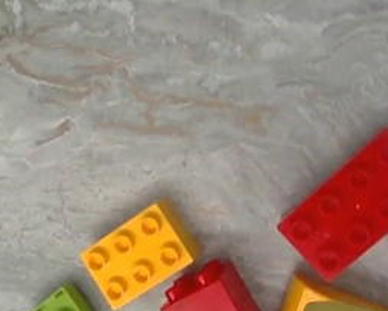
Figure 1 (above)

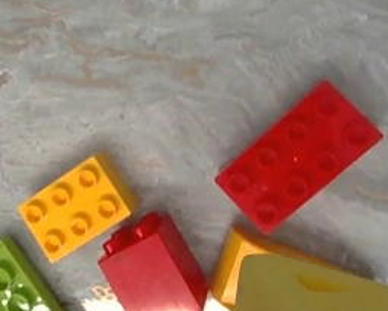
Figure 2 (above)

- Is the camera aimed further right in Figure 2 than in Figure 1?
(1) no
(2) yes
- 2
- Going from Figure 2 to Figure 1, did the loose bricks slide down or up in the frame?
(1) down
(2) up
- 1
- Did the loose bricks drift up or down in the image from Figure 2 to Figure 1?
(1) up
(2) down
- 2
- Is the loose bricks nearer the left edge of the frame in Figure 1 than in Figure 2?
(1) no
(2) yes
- 1
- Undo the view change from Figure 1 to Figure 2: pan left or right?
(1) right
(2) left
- 2
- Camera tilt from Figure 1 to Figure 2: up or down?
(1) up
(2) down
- 2
